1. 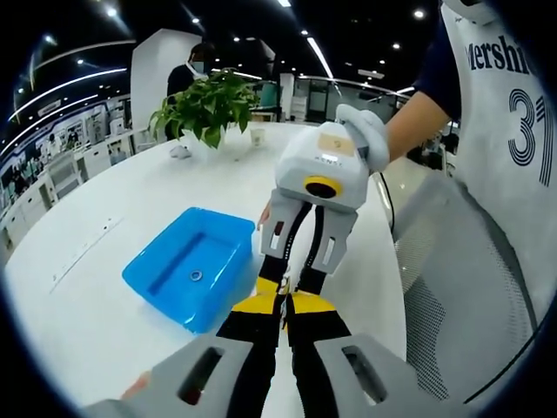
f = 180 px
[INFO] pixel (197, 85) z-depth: 20in
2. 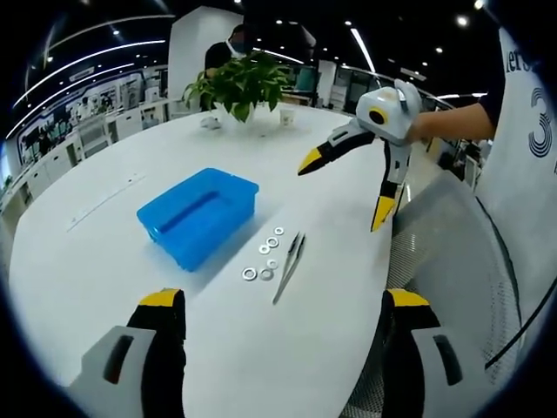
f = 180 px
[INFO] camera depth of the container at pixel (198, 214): 12in
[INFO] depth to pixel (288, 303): 8in
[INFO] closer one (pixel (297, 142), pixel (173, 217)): pixel (173, 217)
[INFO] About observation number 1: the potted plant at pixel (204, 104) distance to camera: 18in
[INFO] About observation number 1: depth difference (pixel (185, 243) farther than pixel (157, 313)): 4in
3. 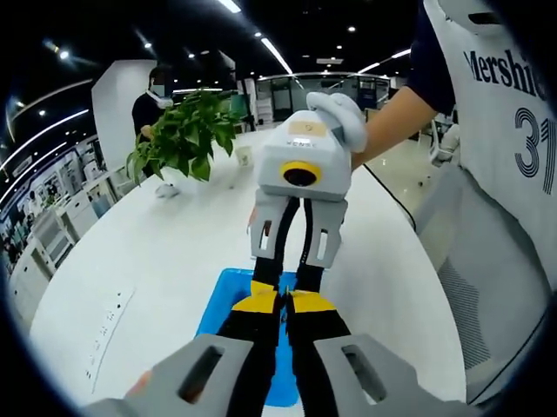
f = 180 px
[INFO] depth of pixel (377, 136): 8in
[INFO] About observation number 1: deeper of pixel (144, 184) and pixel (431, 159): pixel (431, 159)
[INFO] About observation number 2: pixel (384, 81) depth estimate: 157in
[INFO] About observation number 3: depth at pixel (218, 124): 19in
